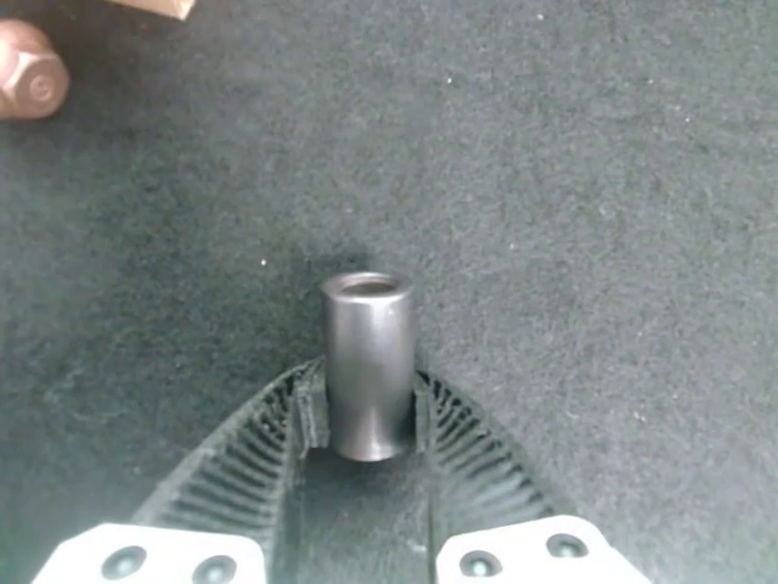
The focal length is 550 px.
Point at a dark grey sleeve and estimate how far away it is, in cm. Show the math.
Pixel: (366, 359)
Opposite edges: (326, 368), (415, 364)
Apparent size = √((415 − 326)² + (368 − 364)²) = 89 px
Physical size ≈ 1.8 cm
Depth = focal length × physical size ÷ apparent size = 550 × 1.8 ÷ 89 = 11.1 cm
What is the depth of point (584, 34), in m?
0.139
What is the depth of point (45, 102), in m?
0.124
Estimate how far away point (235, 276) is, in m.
0.129
